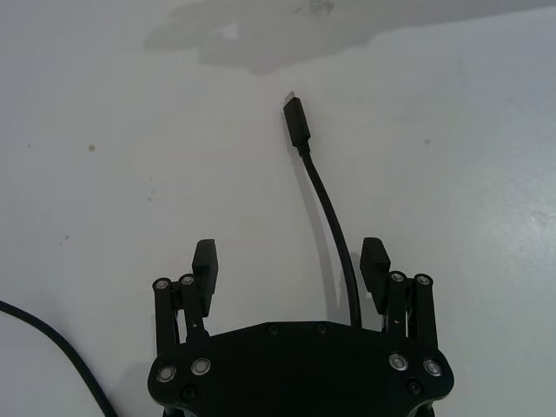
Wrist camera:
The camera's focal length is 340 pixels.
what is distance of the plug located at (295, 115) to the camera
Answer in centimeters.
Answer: About 20.8 cm.
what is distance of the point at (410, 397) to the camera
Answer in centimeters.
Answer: About 9.2 cm.
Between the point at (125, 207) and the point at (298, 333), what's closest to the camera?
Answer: The point at (298, 333).
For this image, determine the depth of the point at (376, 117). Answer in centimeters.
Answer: About 20.4 cm.
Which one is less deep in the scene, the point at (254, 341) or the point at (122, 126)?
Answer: The point at (254, 341).
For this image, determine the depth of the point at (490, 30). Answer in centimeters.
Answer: About 19.7 cm.
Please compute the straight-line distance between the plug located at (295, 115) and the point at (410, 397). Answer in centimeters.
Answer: About 16.0 cm.
